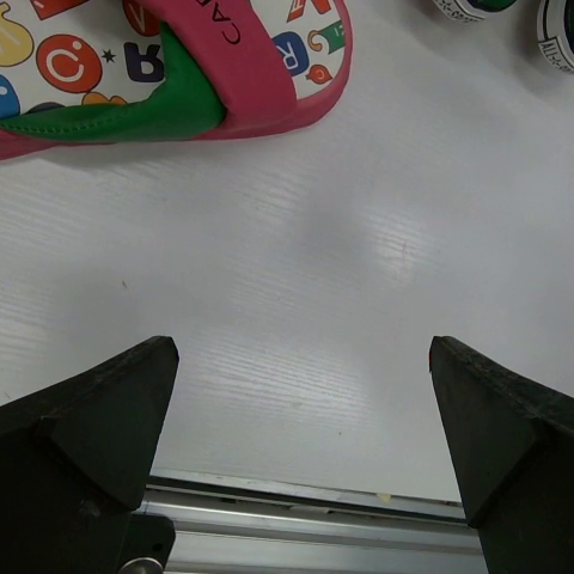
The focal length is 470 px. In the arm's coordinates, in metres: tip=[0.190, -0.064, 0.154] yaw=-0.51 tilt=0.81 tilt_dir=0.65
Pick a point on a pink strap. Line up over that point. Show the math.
Pink strap: pixel (223, 32)
Going straight down, the gripper lands at: (213, 283)
Gap right in the picture: about -0.007 m (as if seen from straight overhead; perspective puts the point's pixel right of the landing spot)
Gap up in the picture: about 0.115 m
Picture right, in the arm's axes = (cos(yaw), sin(yaw)) = (cos(-0.51), sin(-0.51)) = (0.873, -0.488)
Picture up, in the arm's axes = (-sin(yaw), cos(yaw)) = (0.488, 0.873)
Move = gap right * picture right + gap up * picture up = -0.007 * (0.873, -0.488) + 0.115 * (0.488, 0.873) = (0.050, 0.104) m
Goal = tip + move = (0.190, -0.064) + (0.050, 0.104) = (0.240, 0.040) m
Distance to move = sqrt(0.050^2 + 0.104^2) = 0.115 m
Lined up already (within 0.02 m)? 0.115 >= 0.02, so no
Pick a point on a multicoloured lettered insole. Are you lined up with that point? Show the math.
Multicoloured lettered insole: pixel (14, 56)
Going straight down, the gripper lands at: (213, 283)
Gap right in the picture: about -0.088 m
Gap up in the picture: about 0.109 m
Picture right, in the arm's axes = (cos(yaw), sin(yaw)) = (cos(-0.51), sin(-0.51)) = (0.873, -0.488)
Picture up, in the arm's axes = (-sin(yaw), cos(yaw)) = (0.488, 0.873)
Move = gap right * picture right + gap up * picture up = -0.088 * (0.873, -0.488) + 0.109 * (0.488, 0.873) = (-0.024, 0.138) m
Goal = tip + move = (0.190, -0.064) + (-0.024, 0.138) = (0.166, 0.074) m
Distance to move = sqrt((-0.024)^2 + 0.138^2) = 0.140 m
Lined up (within 0.02 m)? 0.140 >= 0.02, so no
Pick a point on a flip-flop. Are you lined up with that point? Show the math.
Flip-flop: pixel (38, 74)
Going straight down, the gripper lands at: (213, 283)
Gap right in the picture: about -0.080 m
Gap up in the picture: about 0.103 m
Picture right, in the arm's axes = (cos(yaw), sin(yaw)) = (cos(-0.51), sin(-0.51)) = (0.873, -0.488)
Picture up, in the arm's axes = (-sin(yaw), cos(yaw)) = (0.488, 0.873)
Move = gap right * picture right + gap up * picture up = -0.080 * (0.873, -0.488) + 0.103 * (0.488, 0.873) = (-0.020, 0.129) m
Goal = tip + move = (0.190, -0.064) + (-0.020, 0.129) = (0.170, 0.065) m
Distance to move = sqrt((-0.020)^2 + 0.129^2) = 0.131 m
Lined up (within 0.02 m)? 0.131 >= 0.02, so no
